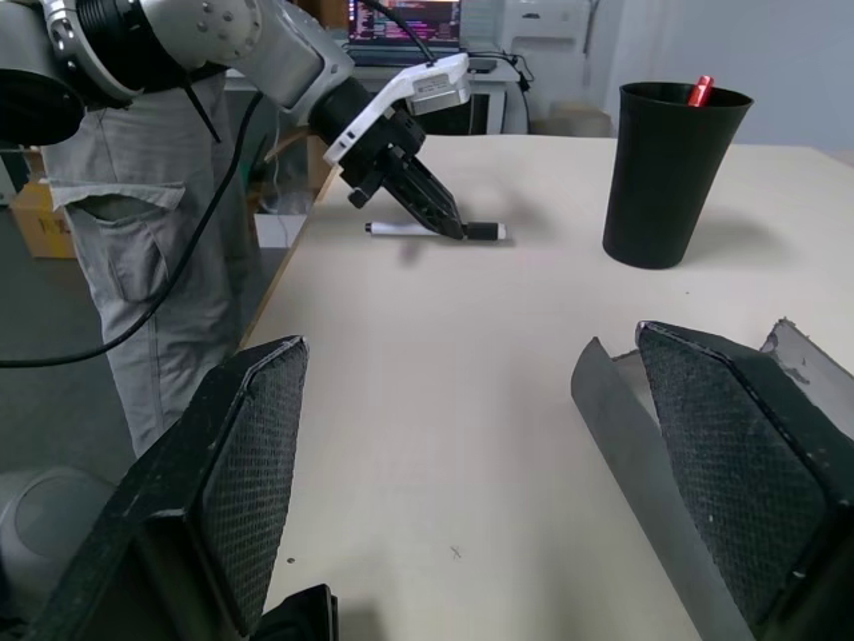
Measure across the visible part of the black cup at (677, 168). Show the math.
Actual size ≈ 12.9 cm
Edge pixels: (666, 267), (687, 84)
Size in pixels = sqrt((687 - 666)^2 + (267 - 84)^2) = 184 px
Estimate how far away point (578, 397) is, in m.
0.252
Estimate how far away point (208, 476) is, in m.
0.058
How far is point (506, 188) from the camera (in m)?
0.496
